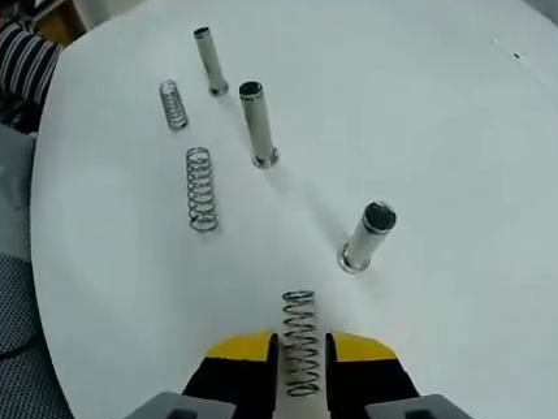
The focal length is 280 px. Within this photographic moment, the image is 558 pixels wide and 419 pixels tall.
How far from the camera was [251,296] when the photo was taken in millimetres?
134

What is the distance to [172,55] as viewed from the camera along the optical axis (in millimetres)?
245

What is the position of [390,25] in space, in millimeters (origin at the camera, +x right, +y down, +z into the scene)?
(124, -212, 246)

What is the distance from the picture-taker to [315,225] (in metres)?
0.148

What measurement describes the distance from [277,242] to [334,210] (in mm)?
36

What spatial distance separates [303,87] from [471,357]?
0.214 m

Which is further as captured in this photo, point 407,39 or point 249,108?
point 407,39

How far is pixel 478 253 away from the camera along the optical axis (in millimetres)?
130

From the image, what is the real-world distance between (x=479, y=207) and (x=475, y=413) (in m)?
0.127

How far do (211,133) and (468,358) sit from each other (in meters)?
0.214

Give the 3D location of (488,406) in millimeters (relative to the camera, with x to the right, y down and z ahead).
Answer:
(115, 110, 89)

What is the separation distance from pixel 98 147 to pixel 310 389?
0.770ft

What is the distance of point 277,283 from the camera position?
136 mm

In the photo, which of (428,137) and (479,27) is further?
(479,27)

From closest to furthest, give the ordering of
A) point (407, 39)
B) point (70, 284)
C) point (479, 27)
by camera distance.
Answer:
point (70, 284) < point (407, 39) < point (479, 27)

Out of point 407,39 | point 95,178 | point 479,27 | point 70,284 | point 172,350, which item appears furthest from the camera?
point 479,27

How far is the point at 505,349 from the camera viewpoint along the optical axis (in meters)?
0.102

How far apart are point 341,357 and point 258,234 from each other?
8.1cm

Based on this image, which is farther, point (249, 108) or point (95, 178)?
point (95, 178)

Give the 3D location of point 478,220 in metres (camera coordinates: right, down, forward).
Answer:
(0.123, 0.006, 0.139)

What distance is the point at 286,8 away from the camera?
274mm

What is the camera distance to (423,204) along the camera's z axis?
0.147m

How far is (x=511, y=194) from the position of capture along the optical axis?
5.67 inches
